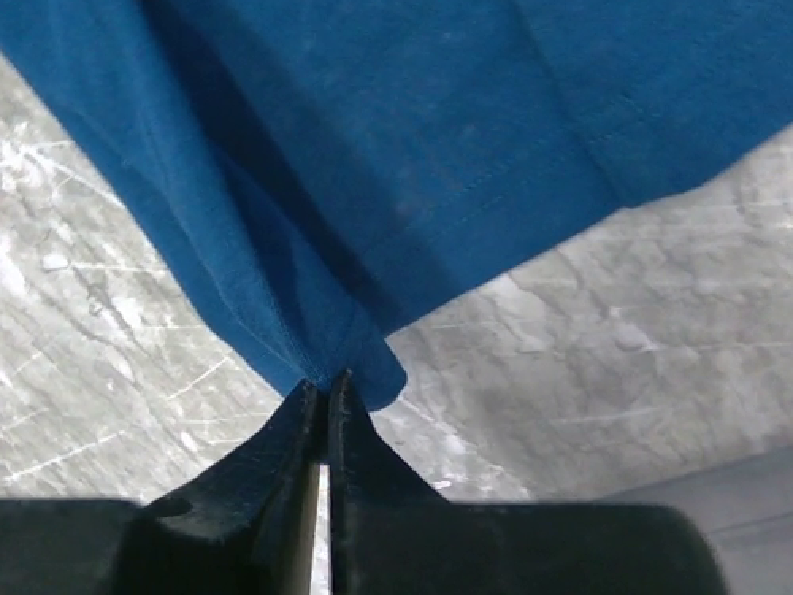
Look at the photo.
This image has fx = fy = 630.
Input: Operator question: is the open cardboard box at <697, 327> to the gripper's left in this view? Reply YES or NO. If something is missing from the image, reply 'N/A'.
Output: N/A
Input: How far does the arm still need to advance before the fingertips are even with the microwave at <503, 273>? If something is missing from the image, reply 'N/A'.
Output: N/A
